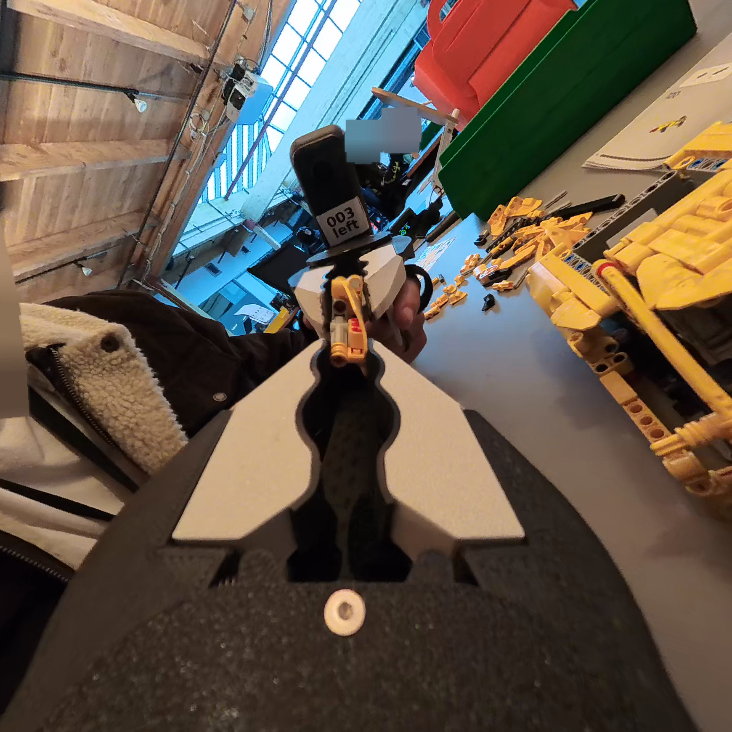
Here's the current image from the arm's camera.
camera-to-spot at pixel (572, 128) distance:
451 millimeters
camera depth of the spot at pixel (278, 345):
497 millimeters
the spot at pixel (519, 203) or the spot at pixel (637, 478) nearer camera:
the spot at pixel (637, 478)
the spot at pixel (154, 114) range from camera:
3958 millimeters
deeper of the spot at pixel (77, 602) and the spot at pixel (32, 521):
the spot at pixel (32, 521)
3D dist the spot at pixel (278, 345) to the spot at pixel (572, 128):
475 millimeters
